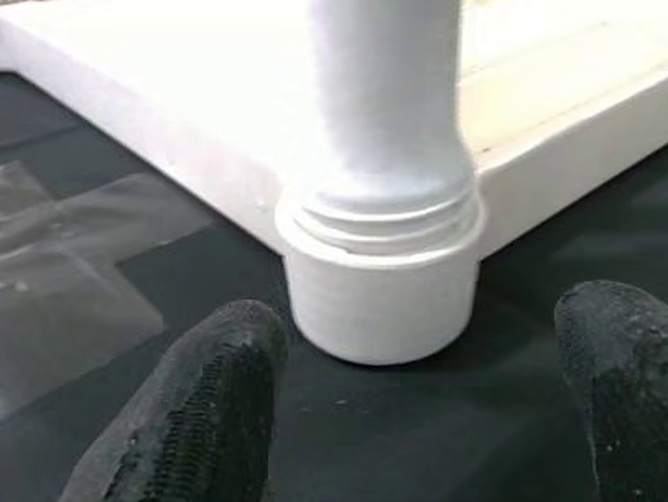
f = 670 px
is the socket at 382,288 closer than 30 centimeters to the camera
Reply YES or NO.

YES

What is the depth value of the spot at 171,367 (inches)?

The camera is 3.1 inches from the spot at 171,367.

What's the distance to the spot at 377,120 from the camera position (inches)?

5.7 inches, roughly.

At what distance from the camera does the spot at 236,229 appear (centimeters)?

23.4 centimeters from the camera.

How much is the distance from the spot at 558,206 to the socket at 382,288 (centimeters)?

Just about 10.0 centimeters.

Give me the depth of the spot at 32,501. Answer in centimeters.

About 14.5 centimeters from the camera.

